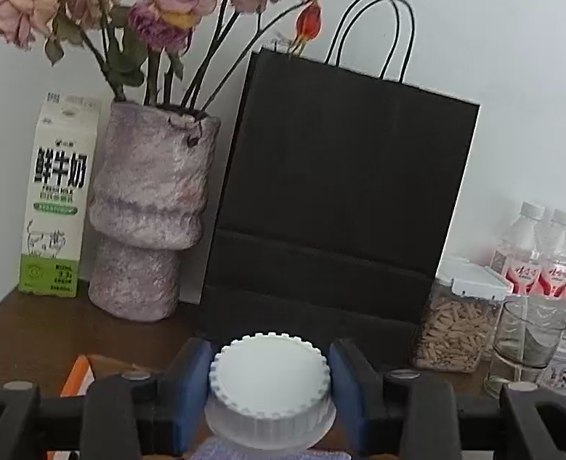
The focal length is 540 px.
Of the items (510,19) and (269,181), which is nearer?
(269,181)

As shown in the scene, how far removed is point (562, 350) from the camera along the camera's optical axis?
2.072 ft

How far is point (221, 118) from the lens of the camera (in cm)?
64.7

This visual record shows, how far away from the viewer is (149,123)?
0.535 meters

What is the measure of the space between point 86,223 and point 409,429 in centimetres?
58.6

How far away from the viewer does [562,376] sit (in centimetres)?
63.4

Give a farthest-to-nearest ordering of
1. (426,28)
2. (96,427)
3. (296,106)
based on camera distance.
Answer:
(426,28) > (296,106) > (96,427)

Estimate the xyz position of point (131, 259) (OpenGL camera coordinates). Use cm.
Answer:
(-16.7, -3.3, -58.6)

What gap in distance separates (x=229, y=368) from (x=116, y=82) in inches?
18.31

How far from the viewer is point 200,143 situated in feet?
1.856

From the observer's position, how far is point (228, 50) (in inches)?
24.44

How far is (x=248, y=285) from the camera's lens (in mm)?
594

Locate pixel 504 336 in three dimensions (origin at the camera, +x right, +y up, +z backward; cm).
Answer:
(27.5, -13.3, -62.5)

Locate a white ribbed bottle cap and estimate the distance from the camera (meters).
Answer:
(271, 397), 0.125 meters

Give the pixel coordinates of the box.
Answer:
(77, 376)

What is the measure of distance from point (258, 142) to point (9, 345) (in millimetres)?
330

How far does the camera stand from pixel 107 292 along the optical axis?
0.599 m

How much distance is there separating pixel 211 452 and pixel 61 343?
0.259 metres

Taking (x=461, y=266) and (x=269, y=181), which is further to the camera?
(x=461, y=266)
